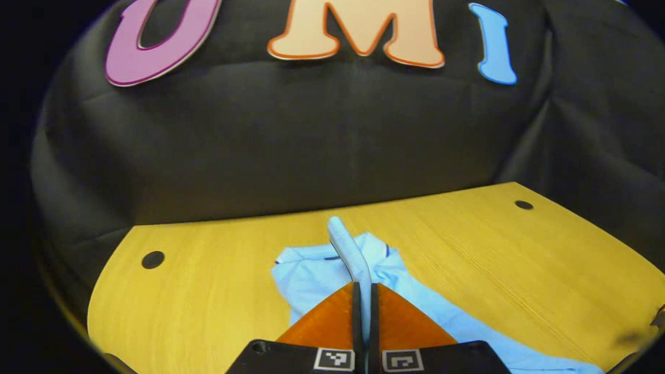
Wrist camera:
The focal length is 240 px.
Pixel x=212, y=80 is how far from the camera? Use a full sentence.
The distance from the camera to pixel x=212, y=80 comes out to 29.6 cm.

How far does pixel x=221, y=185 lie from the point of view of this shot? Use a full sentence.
From the lens, pixel x=221, y=185 is about 38.3 cm away.

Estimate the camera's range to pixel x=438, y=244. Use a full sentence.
The distance from the camera to pixel x=438, y=244 is 32.3 cm.

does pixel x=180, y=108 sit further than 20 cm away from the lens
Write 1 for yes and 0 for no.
1

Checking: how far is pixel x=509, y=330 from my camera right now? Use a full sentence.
The depth of pixel x=509, y=330 is 15.2 cm.

